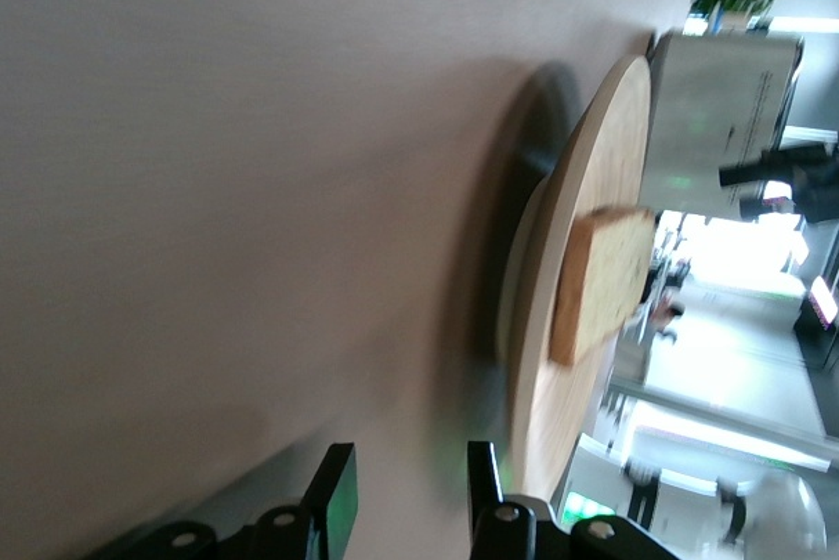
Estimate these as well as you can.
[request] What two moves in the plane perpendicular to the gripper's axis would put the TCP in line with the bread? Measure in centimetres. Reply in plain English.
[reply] 10.6 cm to the right and 5.4 cm up, then it's aligned.
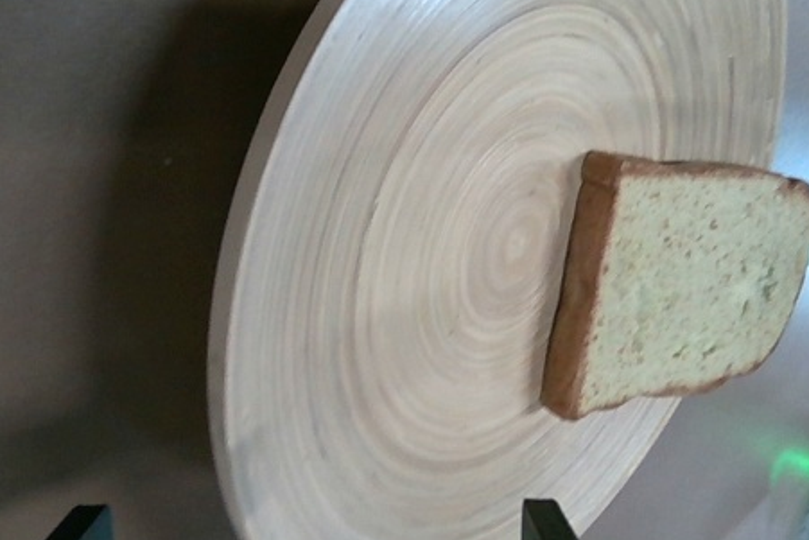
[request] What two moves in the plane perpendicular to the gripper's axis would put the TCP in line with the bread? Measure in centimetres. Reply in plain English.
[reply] 15.2 cm to the right and 5.0 cm up, then it's aligned.
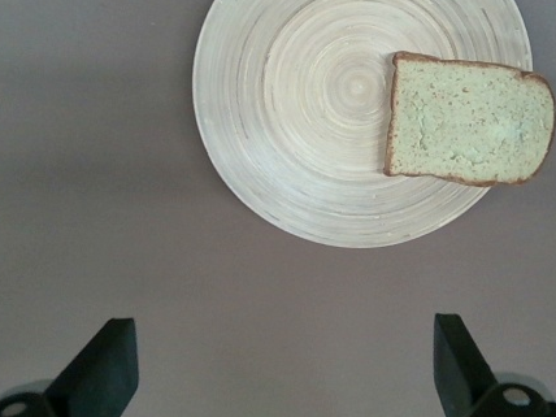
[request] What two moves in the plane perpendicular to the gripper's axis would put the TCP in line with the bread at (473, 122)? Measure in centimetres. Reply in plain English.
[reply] 14.6 cm to the right and 4.9 cm up, then it's aligned.
